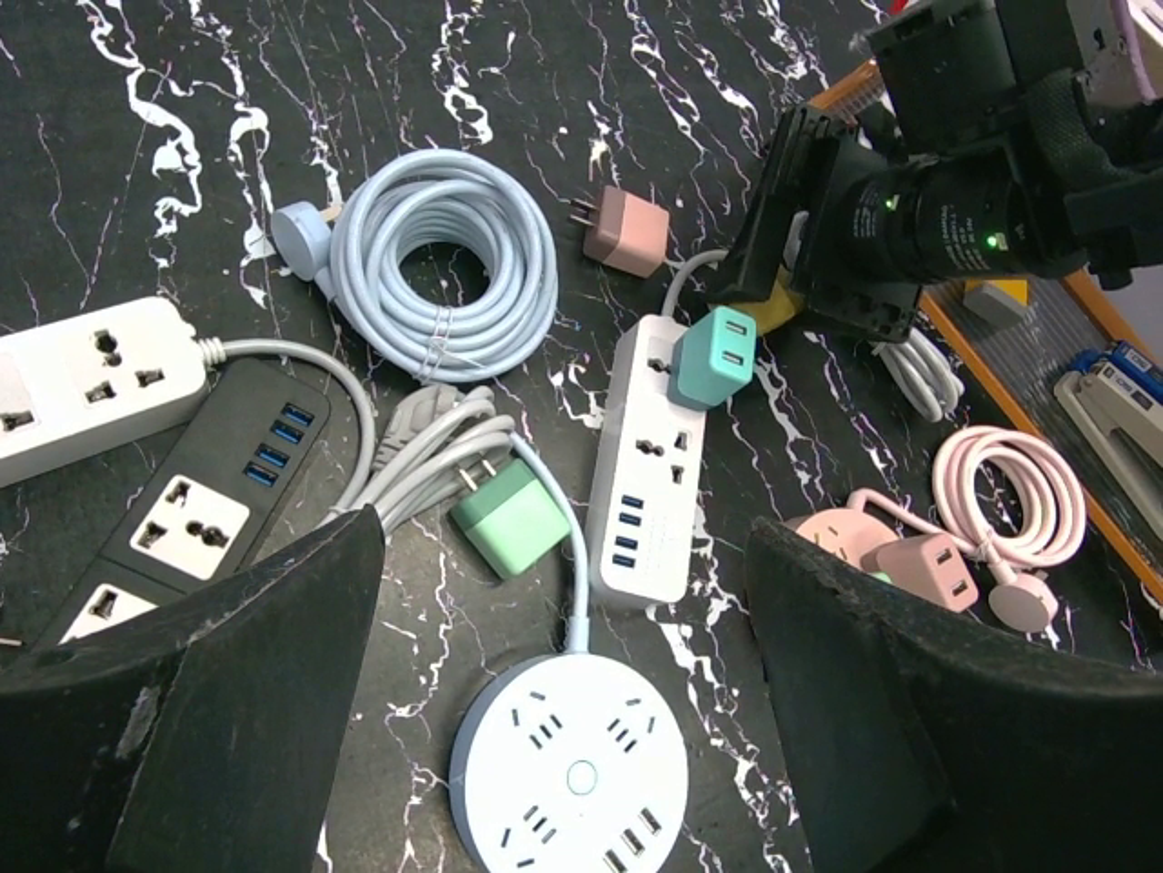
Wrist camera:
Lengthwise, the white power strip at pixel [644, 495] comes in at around 16.1 cm.
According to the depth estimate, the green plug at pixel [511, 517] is 34.3 cm from the camera.
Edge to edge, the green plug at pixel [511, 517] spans 4.3 cm.
